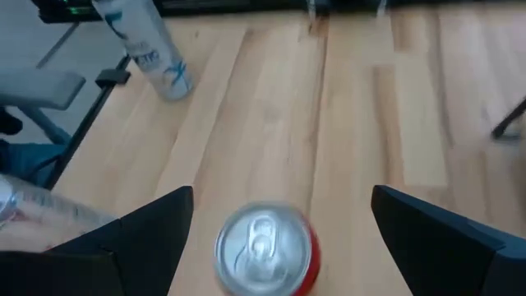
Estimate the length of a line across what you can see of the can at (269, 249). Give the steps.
Real size: about 5.9 cm
Edge pixels: (214, 249), (319, 249)
Apparent size = 319 - 214 = 105 px
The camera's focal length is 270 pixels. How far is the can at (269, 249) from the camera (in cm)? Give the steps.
Depth = focal length * real size / apparent size = 270 * 5.9 / 105 = 15.2 cm
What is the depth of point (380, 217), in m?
0.101
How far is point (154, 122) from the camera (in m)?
0.381
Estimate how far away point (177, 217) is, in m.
0.089
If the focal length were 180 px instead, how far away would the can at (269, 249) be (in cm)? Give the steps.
Depth = focal length * real size / apparent size = 180 * 5.9 / 105 = 10.1 cm
